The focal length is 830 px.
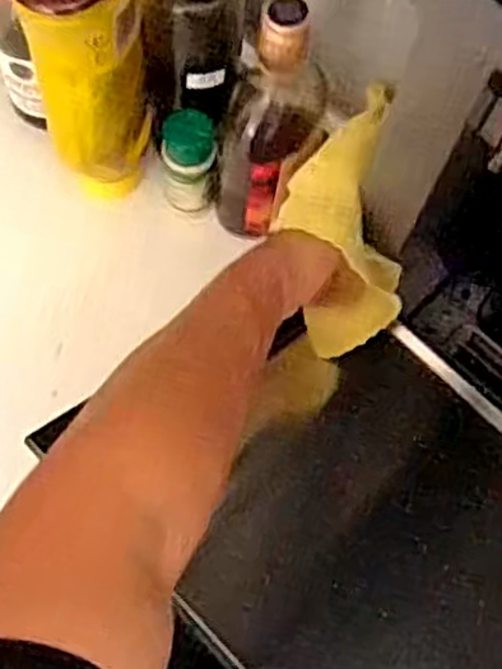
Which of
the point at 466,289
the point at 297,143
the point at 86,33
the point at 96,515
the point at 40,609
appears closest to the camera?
the point at 40,609

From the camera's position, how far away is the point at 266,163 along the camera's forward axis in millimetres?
560

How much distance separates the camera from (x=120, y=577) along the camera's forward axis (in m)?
0.312

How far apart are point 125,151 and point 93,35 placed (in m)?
0.135

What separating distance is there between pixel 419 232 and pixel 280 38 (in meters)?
0.253

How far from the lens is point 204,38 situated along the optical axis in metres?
0.542

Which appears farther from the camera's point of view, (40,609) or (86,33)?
(86,33)

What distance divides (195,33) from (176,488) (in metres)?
0.322

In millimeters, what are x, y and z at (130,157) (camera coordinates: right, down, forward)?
(-88, -130, 603)

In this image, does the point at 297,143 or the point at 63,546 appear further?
the point at 297,143

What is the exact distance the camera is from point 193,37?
0.540 metres

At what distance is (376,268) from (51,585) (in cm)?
32.6

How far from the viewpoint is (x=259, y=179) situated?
558mm

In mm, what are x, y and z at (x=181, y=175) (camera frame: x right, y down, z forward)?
(-51, -116, 601)

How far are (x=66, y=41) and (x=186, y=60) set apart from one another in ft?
0.355

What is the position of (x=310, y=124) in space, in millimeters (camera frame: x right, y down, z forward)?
(40, -143, 560)

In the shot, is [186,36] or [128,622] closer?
[128,622]

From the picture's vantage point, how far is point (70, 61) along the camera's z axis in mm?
477

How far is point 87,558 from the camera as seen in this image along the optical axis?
1.016 ft

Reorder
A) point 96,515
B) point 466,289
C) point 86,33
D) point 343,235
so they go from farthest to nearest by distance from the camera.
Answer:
point 466,289 > point 343,235 > point 86,33 > point 96,515

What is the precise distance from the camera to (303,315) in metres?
0.572

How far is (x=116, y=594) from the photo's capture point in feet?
1.010

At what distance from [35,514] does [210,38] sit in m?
0.354
